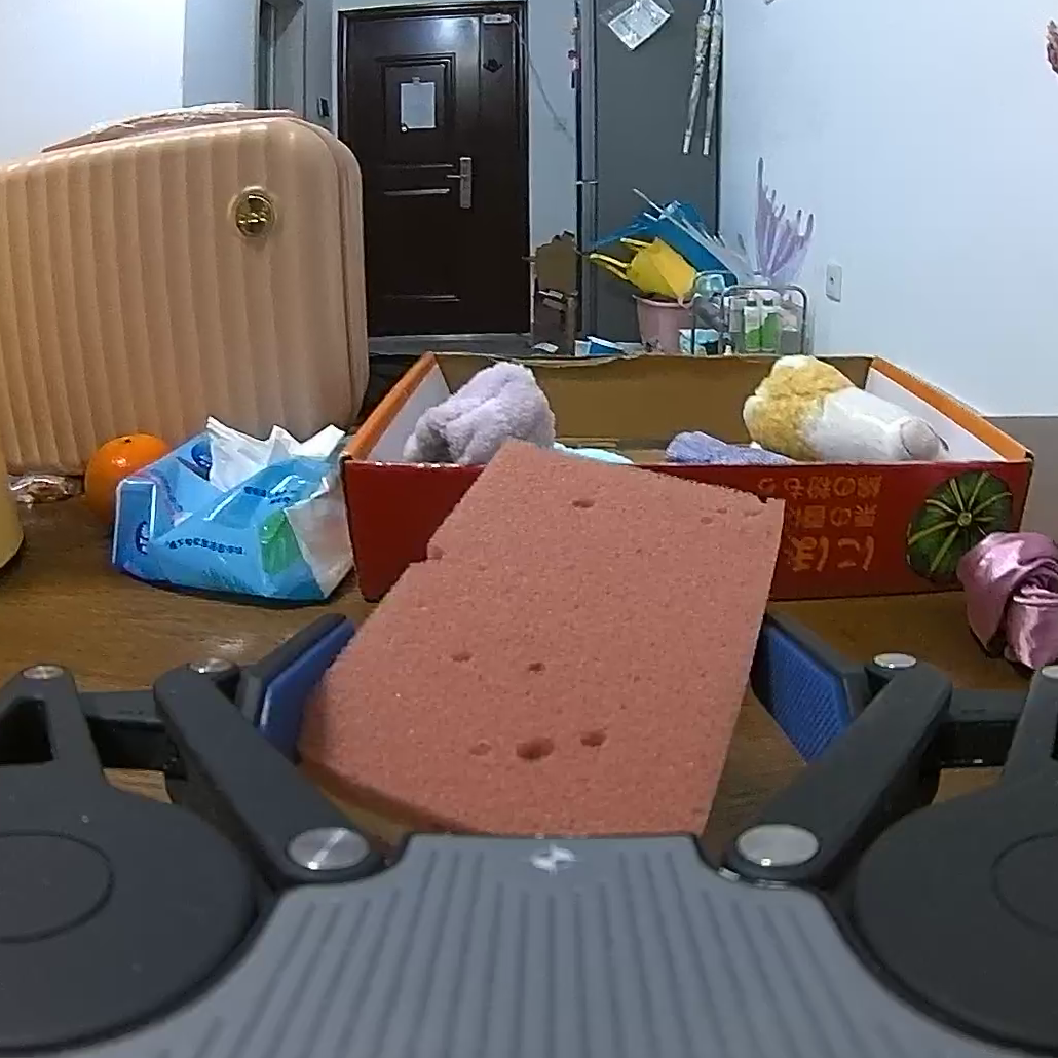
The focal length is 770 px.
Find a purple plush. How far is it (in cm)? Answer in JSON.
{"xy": [484, 408], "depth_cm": 33.0}
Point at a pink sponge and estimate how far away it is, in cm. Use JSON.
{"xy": [592, 573], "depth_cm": 14.3}
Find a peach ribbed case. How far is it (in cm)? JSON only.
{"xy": [171, 285], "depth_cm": 43.0}
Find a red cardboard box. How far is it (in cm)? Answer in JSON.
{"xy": [848, 542], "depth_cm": 33.1}
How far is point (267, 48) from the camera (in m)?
3.313
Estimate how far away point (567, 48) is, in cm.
422.0
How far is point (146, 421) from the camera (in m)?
0.455
